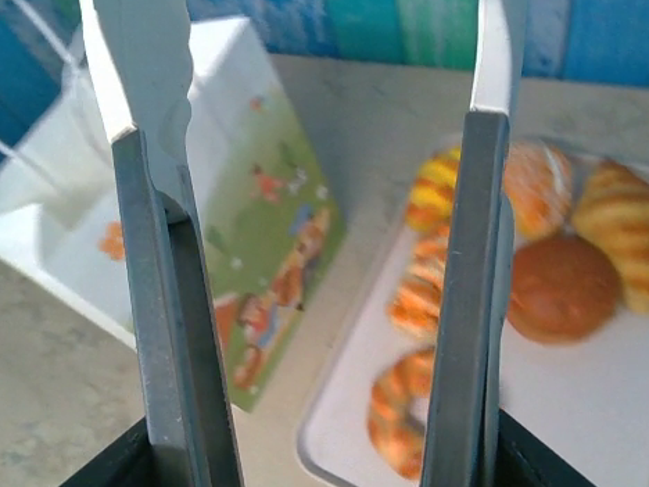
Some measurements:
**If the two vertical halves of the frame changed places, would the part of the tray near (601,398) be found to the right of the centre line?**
no

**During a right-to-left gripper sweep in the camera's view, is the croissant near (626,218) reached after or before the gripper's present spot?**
before

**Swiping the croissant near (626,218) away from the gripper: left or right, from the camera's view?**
right

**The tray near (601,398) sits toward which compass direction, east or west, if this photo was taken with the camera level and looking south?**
west

